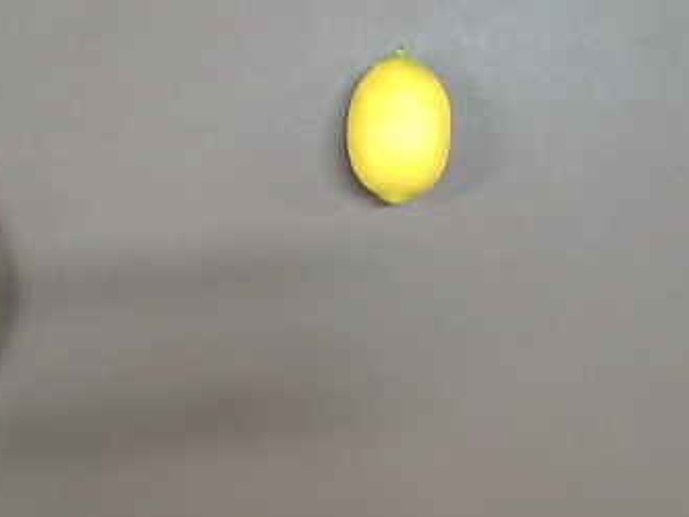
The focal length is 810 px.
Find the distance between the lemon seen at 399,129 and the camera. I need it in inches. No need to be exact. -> 19 in
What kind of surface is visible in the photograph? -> A plain grey surface
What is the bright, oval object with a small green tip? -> A lemon
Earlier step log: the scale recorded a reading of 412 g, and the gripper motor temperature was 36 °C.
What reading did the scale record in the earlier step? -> The scale recorded a reading of 412 g.
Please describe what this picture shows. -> A single yellow lemon rests on a plain grey surface, with soft shadows and a dark shape at the left edge.
